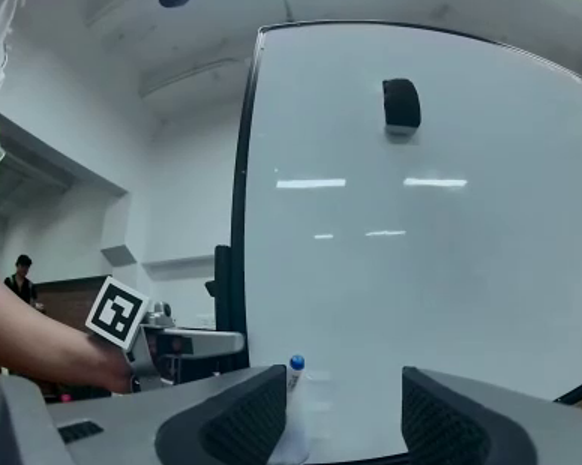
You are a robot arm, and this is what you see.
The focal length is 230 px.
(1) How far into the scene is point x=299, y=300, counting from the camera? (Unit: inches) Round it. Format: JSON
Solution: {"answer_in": 11}
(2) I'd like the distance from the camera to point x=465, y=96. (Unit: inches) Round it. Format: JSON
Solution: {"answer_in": 13}
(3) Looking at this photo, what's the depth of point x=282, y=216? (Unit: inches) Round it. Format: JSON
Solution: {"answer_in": 12}
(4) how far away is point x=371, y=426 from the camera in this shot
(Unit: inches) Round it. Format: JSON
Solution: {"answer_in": 8}
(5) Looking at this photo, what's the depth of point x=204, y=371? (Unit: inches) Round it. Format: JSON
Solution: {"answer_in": 11}
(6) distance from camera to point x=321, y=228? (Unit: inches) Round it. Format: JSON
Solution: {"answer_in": 12}
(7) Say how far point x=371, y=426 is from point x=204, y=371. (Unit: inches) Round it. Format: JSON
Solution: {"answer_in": 9}
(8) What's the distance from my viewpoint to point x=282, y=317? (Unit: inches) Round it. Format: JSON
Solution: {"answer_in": 11}
